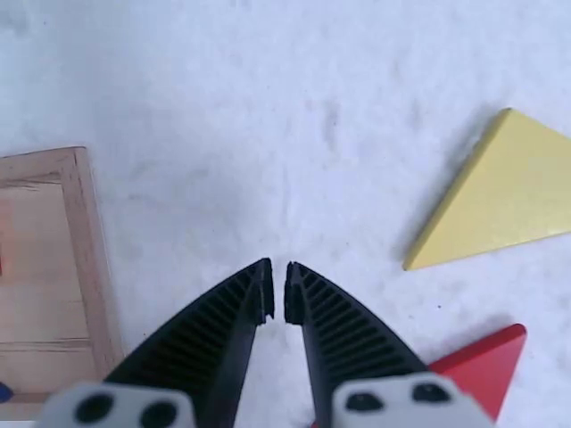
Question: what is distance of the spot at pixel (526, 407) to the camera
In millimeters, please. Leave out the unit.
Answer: 166

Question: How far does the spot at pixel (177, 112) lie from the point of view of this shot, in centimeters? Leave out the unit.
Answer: 16.2

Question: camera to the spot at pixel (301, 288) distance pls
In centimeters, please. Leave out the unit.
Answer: 11.7

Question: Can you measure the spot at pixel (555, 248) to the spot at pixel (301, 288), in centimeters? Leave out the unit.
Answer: 10.5

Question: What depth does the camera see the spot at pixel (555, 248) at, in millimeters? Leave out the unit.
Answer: 154

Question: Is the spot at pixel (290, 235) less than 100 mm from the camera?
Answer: No.

